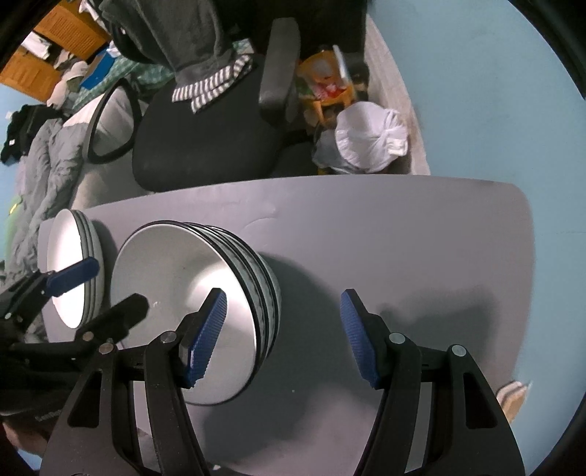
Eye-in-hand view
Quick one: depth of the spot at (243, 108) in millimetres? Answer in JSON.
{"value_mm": 451}

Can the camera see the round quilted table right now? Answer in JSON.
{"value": false}

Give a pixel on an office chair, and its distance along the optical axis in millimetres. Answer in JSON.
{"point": [205, 146], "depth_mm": 466}

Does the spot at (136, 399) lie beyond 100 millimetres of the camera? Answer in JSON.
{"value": true}

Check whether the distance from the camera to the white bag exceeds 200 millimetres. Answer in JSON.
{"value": true}

